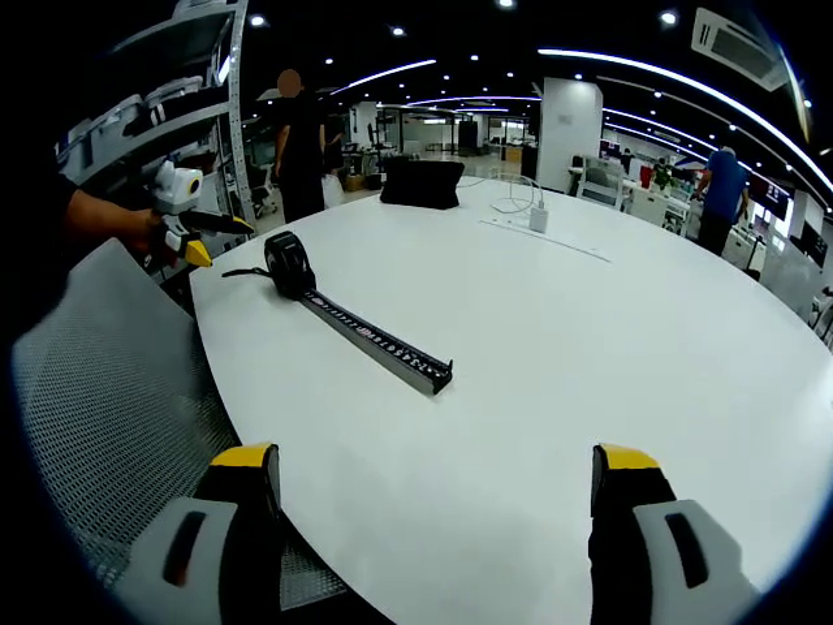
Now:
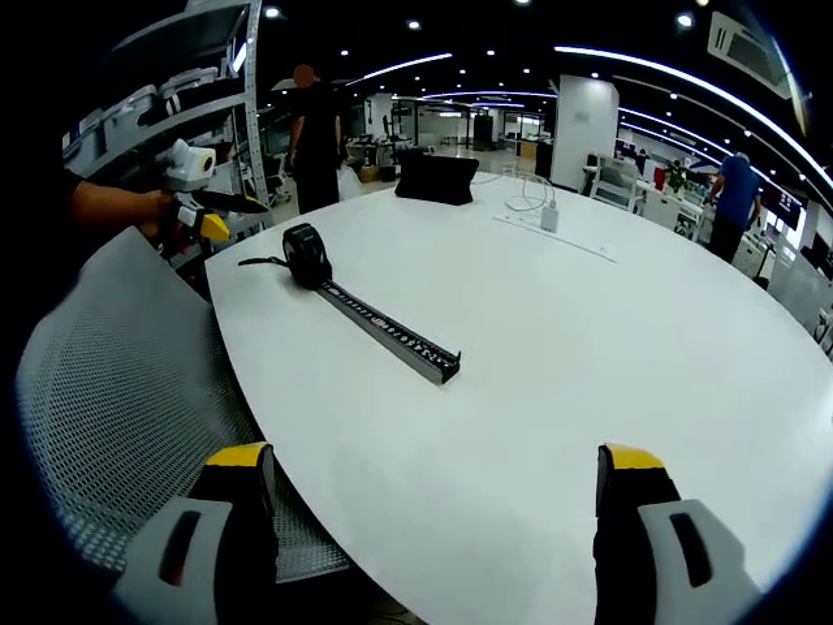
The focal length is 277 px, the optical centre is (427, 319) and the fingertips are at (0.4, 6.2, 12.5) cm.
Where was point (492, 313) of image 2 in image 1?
[483, 317]
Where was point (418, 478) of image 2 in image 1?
[413, 483]
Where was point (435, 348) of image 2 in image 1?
[425, 357]
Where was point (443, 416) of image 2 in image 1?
[435, 424]
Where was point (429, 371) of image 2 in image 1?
[420, 381]
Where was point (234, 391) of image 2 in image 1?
[218, 407]
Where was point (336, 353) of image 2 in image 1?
[321, 366]
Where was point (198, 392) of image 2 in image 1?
[182, 408]
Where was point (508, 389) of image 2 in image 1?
[503, 397]
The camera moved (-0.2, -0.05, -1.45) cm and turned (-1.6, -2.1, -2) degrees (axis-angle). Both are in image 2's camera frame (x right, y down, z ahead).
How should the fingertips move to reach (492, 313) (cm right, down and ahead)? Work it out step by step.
Match in image 1: (483, 317)
Lens distortion: small
With the camera's turn undone = (483, 317) rotated by (1.6, 2.1, 2) degrees = (494, 311)
Shift in x = 494 - 492 = 2 px, too small to triangulate
Estimated depth ≈ 32.3 cm
Right of the camera ≈ 7.8 cm
Down from the camera ≈ -0.8 cm
From the fingertips = (right, down, depth) - fingertips = (7.8, -0.8, 32.3) - (0.4, 6.2, 12.5) = (7.4, -7.0, 19.8) cm
Between the fingers? no
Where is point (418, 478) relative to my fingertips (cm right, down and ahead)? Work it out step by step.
Match in image 1: (413, 483)
Lens distortion: too large to triangulate
Estimated depth ≈ 17.7 cm
Right of the camera ≈ -0.6 cm
Down from the camera ≈ 11.5 cm
From the fingertips = (right, down, depth) - fingertips = (-0.6, 11.5, 17.7) - (0.4, 6.2, 12.5) = (-1.0, 5.3, 5.2) cm
Between the fingers? no
